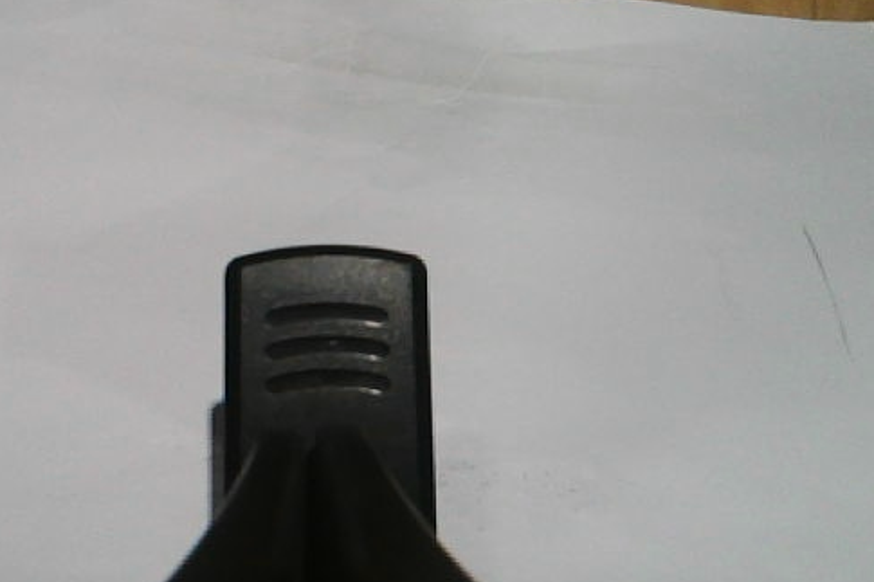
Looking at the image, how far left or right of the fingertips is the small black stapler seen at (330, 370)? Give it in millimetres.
3 millimeters to the right
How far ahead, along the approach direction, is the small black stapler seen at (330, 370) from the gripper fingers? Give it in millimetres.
13 millimeters
